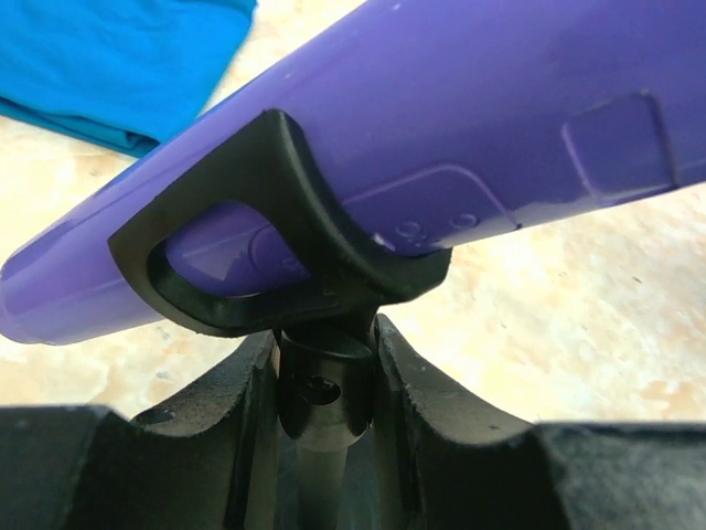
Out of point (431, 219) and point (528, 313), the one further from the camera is point (528, 313).
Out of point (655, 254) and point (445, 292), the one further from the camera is point (655, 254).
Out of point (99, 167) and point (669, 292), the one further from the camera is point (669, 292).
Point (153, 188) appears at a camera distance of 0.076 m.
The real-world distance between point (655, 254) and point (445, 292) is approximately 0.238 m.
